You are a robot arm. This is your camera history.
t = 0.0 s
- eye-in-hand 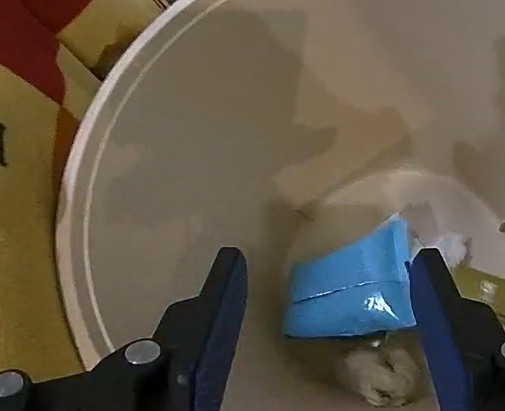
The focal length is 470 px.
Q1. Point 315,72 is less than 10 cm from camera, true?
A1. No.

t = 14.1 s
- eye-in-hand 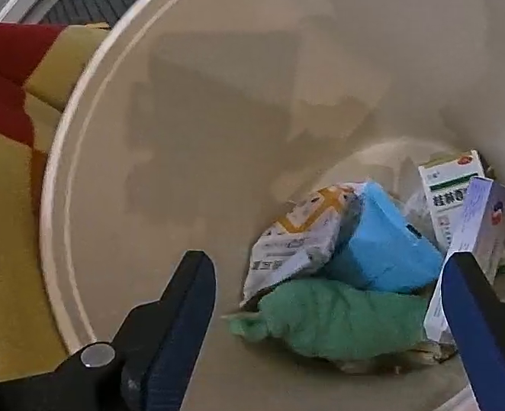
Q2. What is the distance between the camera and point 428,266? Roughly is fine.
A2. That's 33 cm.

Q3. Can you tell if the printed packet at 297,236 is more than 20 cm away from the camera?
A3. Yes.

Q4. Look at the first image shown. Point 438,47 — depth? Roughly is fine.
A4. Roughly 25 cm from the viewpoint.

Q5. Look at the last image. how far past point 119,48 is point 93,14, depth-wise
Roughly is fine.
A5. My estimate is 88 cm.

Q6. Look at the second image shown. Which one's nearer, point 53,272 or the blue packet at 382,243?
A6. Point 53,272 is in front.

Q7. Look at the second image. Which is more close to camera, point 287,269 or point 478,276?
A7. That would be point 478,276.

